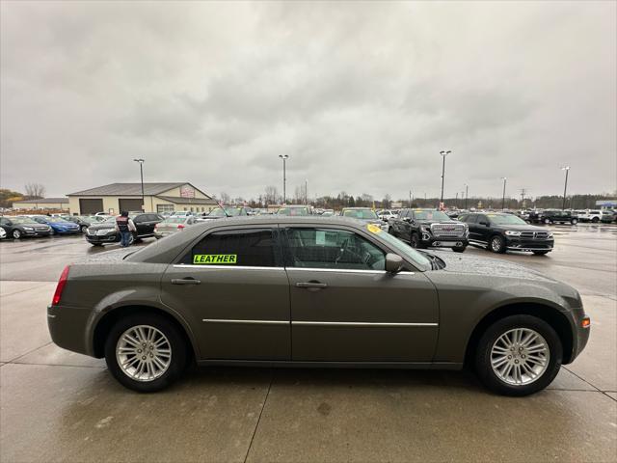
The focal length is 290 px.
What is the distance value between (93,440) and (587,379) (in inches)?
176

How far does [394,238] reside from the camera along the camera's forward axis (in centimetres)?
324

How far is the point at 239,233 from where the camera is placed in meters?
2.88

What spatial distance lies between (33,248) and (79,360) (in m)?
15.0

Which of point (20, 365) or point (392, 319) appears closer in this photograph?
point (392, 319)

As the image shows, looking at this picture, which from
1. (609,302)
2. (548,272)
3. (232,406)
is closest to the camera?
(232,406)

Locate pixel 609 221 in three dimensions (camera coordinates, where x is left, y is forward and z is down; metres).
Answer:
(-40.75, 39.34, -1.37)

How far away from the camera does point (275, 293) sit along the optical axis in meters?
2.61

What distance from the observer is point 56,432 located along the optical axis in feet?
7.43

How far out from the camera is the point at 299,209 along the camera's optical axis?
14883mm

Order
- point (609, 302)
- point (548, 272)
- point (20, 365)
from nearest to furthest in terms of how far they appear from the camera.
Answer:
point (20, 365)
point (609, 302)
point (548, 272)

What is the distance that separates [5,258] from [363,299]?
569 inches

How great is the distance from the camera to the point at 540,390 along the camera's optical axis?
2664 mm

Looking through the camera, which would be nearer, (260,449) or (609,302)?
(260,449)

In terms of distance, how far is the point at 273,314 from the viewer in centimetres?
263

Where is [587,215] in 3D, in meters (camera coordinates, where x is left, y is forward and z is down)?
(-39.64, 41.31, -2.26)

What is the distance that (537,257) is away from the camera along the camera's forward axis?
1080 centimetres

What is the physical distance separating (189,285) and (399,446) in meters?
2.12

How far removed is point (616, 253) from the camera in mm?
11875

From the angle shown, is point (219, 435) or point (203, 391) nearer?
point (219, 435)

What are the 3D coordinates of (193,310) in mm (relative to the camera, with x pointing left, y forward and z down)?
(1053, 2658, 718)

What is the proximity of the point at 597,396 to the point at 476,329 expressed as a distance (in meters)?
1.21

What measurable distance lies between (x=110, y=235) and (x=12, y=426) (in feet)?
47.5
